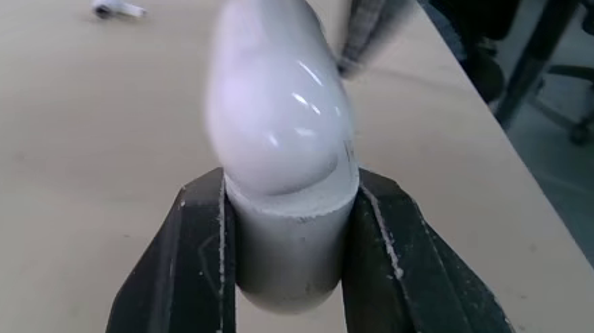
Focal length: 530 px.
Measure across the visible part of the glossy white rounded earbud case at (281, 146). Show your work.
True size ≈ 2.0 cm
Opposite edges: (219, 160), (353, 132)
Size in the image = √((353 - 219)² + (160 - 132)²) = 137 px
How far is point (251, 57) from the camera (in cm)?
7.4
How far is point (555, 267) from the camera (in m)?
0.193
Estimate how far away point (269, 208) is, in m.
0.071
